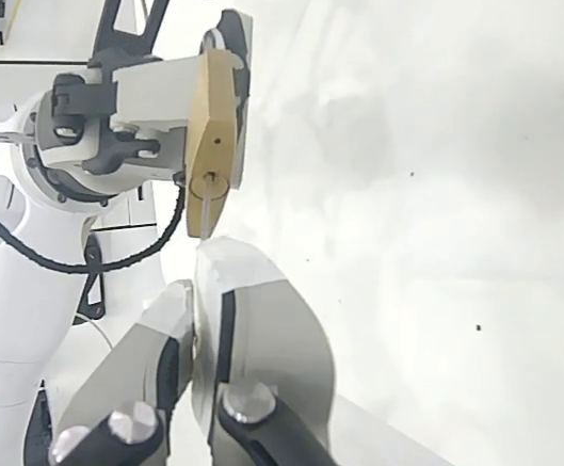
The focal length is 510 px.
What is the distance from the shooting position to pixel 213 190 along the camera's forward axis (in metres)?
0.19

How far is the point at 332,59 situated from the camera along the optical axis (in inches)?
13.61

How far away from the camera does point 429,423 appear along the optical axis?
0.31 meters

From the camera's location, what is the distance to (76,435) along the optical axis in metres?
0.09

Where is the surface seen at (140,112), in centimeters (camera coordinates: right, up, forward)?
(-6.3, 5.5, 22.8)

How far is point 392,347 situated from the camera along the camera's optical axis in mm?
328

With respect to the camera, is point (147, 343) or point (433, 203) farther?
point (433, 203)

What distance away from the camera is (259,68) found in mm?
414

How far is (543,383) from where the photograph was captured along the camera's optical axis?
0.25m

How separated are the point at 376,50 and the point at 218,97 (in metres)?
0.16

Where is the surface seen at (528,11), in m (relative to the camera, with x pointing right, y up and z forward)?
(0.098, 0.090, 0.240)

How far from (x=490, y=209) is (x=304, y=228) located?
14.9 cm

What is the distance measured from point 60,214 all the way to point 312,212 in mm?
176

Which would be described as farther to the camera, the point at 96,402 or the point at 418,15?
the point at 418,15

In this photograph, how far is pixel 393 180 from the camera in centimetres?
31.3

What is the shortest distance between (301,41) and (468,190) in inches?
6.42

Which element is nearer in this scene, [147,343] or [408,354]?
[147,343]
